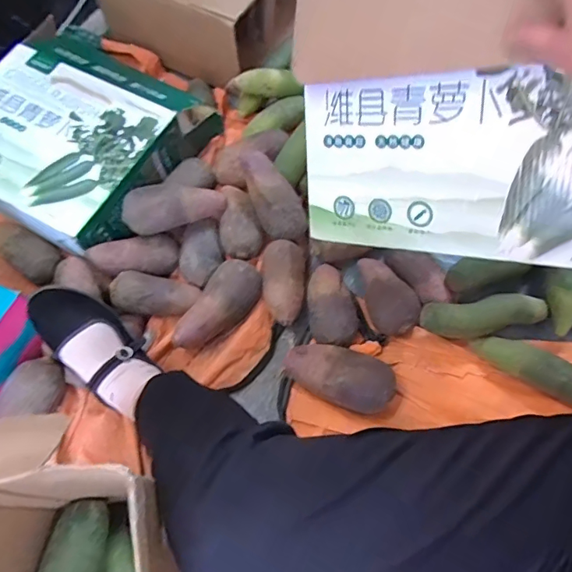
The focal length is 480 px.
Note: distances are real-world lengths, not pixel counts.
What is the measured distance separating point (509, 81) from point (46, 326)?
2.001 ft

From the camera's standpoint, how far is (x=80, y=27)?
41.40 inches

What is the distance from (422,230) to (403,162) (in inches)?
2.98

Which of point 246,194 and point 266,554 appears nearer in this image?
point 266,554

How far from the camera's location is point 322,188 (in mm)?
572

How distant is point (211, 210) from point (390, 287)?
322mm

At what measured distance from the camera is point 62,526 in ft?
1.48

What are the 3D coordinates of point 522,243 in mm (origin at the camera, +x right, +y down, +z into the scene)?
(230, -41, 470)

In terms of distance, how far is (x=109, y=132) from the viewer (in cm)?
80.3

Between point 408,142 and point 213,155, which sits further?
point 213,155

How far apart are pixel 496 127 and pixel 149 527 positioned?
442mm

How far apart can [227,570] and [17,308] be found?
0.53 meters

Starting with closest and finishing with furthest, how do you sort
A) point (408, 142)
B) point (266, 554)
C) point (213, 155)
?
point (266, 554), point (408, 142), point (213, 155)

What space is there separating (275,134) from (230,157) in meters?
0.10

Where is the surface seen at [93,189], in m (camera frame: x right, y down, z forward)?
(-0.302, -0.151, 0.755)

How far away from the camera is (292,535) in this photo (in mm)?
315

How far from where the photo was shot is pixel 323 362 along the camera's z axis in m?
0.69

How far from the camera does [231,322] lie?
2.534ft

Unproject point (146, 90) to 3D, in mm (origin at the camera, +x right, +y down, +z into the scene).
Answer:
(-246, -347, 855)

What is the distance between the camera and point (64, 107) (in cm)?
83.2

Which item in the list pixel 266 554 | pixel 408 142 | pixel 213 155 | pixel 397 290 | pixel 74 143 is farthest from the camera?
pixel 213 155

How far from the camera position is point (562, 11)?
335 millimetres

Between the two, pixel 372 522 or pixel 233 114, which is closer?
pixel 372 522
